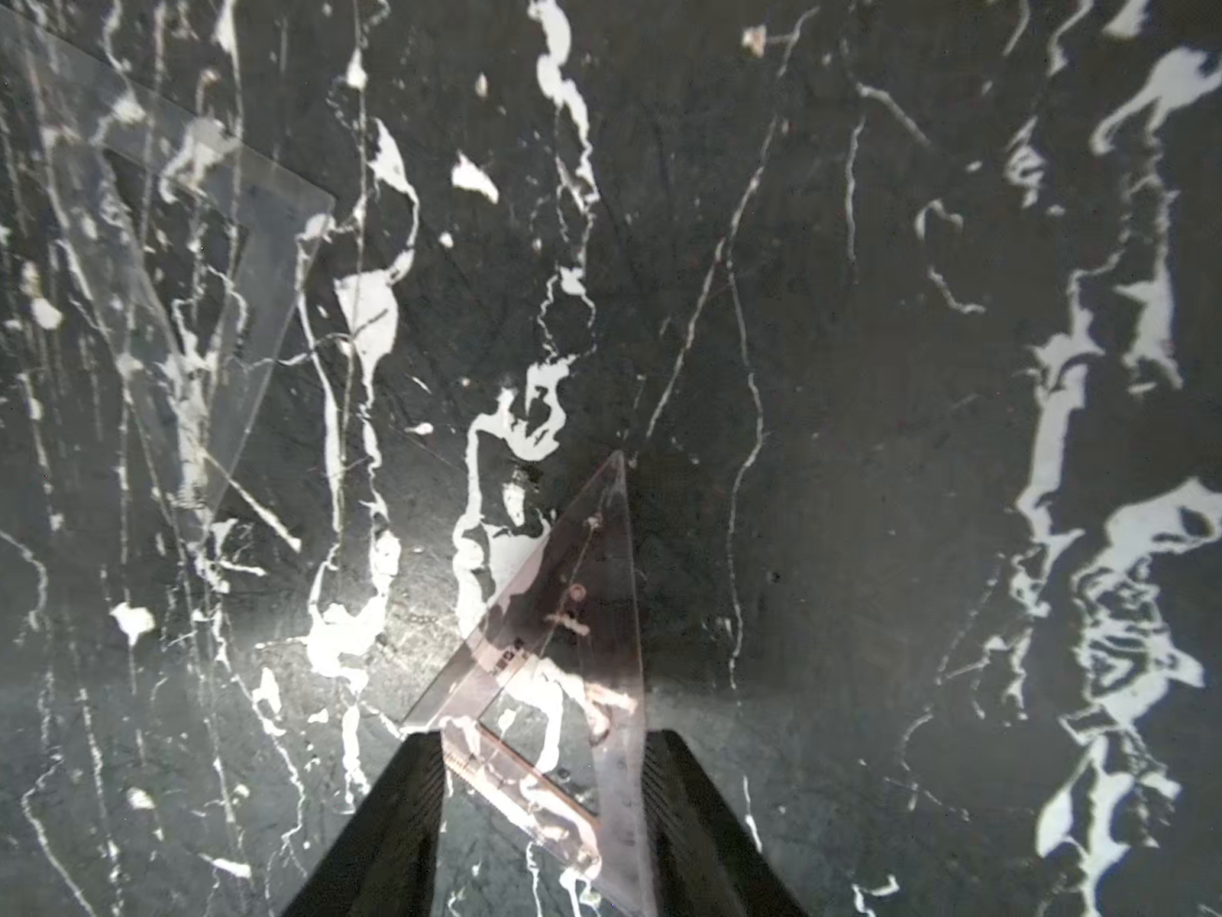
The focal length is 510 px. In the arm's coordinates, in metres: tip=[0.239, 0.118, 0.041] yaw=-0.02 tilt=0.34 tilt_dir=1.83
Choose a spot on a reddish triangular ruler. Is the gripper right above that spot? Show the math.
Reddish triangular ruler: pixel (568, 600)
Spot straight below the gripper: (578, 666)
Gap right in the image ≈ -0.003 m
Gap up in the image ≈ 0.016 m
Image right, in the arm's axes = (cos(yaw), sin(yaw)) = (cos(-0.02), sin(-0.02)) = (1.000, -0.020)
Image up, in the arm's axes = (-sin(yaw), cos(yaw)) = (0.020, 1.000)
Move = gap right × image right + gap up × image up = -0.003 × (1.000, -0.020) + 0.016 × (0.020, 1.000) = (-0.003, 0.016) m
New position = tip + move = (0.239, 0.118) + (-0.003, 0.016) = (0.236, 0.134) m
Distance to move = √((-0.003)² + 0.016²) = 0.016 m
Lined up (within 0.02 m)? 0.016 < 0.02, so yes
